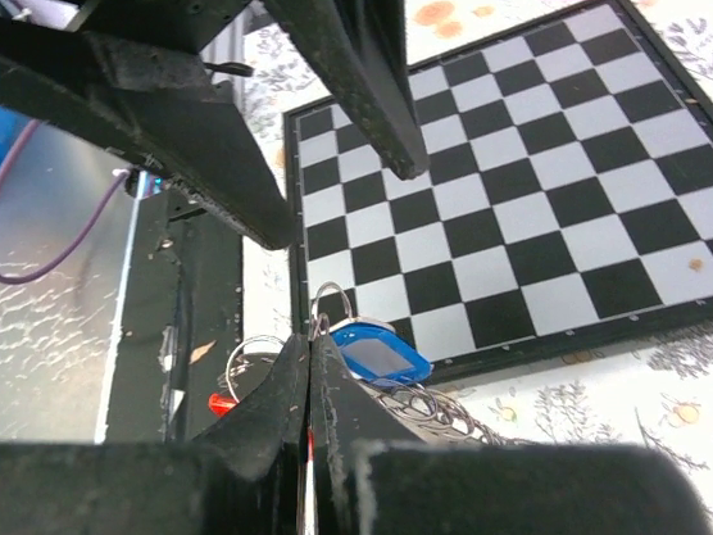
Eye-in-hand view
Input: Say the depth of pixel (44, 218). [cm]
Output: Around 62.6 cm.
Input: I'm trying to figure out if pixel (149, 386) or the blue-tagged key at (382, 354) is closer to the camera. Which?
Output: The blue-tagged key at (382, 354).
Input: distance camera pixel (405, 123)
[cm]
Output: Around 15.6 cm.
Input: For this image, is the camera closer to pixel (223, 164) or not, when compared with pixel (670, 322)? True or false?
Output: True.
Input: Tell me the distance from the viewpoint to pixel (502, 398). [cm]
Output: Around 34.8 cm.
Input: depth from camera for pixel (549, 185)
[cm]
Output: Around 40.0 cm.
